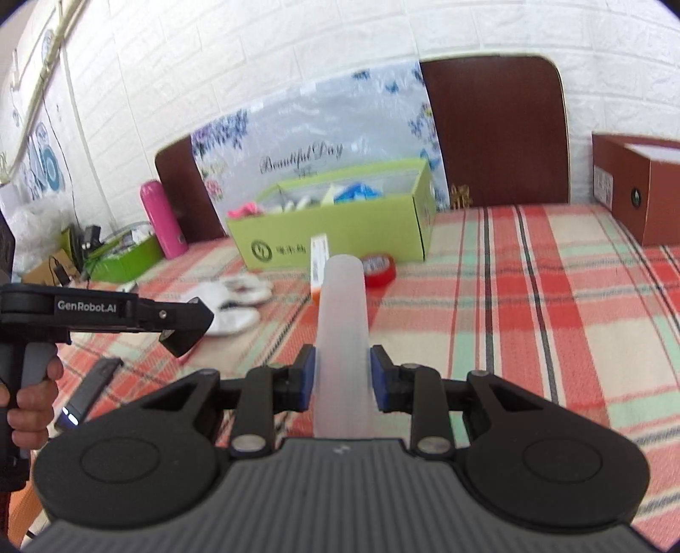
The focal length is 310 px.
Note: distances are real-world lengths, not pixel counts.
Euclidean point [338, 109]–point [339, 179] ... 4.7 inches
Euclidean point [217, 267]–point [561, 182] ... 23.5 inches
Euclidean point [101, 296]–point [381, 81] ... 18.0 inches
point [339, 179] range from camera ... 20.2 inches
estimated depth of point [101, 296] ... 4.7 inches
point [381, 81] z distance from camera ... 16.3 inches
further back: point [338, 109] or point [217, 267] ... point [217, 267]
